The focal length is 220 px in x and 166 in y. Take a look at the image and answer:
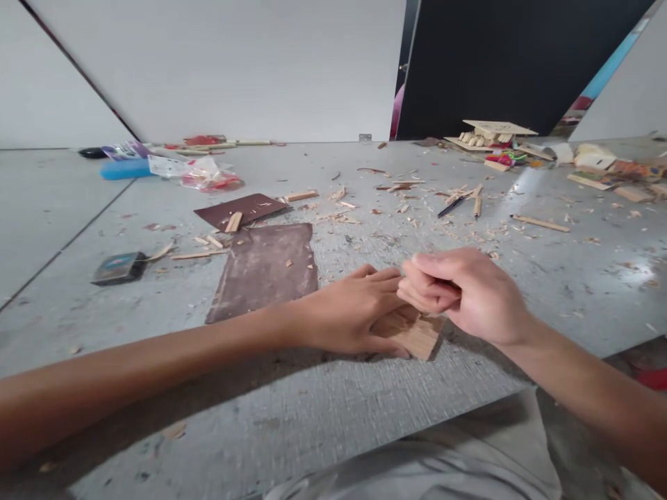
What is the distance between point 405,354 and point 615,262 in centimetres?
44.4

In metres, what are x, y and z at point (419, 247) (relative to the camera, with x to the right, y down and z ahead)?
(0.151, -0.006, 0.373)

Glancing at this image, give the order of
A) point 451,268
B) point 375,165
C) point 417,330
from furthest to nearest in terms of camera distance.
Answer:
point 375,165 → point 417,330 → point 451,268

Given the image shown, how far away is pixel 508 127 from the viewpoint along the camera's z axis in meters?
0.734

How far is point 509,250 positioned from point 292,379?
1.330 feet

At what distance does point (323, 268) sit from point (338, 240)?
8.2 cm

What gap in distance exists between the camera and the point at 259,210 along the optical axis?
48.6cm

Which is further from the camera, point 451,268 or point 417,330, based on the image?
point 417,330

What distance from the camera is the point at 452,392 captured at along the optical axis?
0.680ft

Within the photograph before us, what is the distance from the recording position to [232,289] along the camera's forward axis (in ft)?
1.102

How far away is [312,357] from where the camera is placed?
251mm

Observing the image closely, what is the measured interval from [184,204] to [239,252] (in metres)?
0.242

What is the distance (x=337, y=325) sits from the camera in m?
0.210

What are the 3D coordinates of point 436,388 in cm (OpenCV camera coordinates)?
(10.3, 18.4, 21.2)

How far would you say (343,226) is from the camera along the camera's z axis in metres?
0.433

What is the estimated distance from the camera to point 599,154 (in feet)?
1.930

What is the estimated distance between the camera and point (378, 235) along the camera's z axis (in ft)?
1.331

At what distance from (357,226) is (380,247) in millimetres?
86

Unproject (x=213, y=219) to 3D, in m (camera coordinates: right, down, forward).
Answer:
(-0.219, -0.078, 0.476)

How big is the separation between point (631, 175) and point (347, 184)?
89.6cm

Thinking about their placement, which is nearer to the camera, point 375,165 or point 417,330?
point 417,330

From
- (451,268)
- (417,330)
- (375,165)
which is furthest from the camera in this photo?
(375,165)
